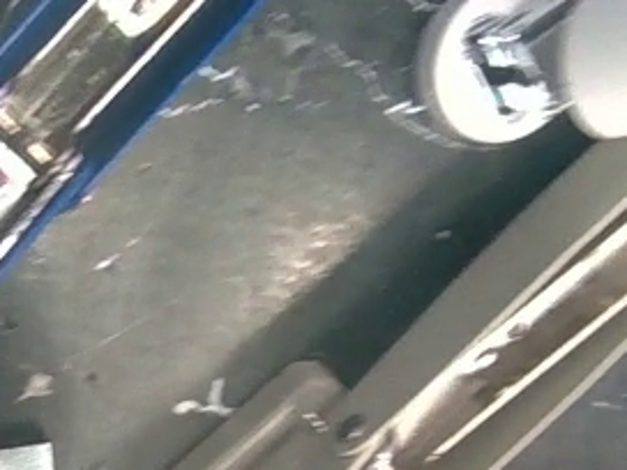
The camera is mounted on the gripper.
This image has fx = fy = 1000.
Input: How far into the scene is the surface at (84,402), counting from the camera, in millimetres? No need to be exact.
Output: 177 millimeters
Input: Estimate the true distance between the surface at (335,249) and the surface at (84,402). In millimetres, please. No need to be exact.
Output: 55 millimeters
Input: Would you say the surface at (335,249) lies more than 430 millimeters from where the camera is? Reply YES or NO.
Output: NO
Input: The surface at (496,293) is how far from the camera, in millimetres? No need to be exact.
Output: 185 millimeters
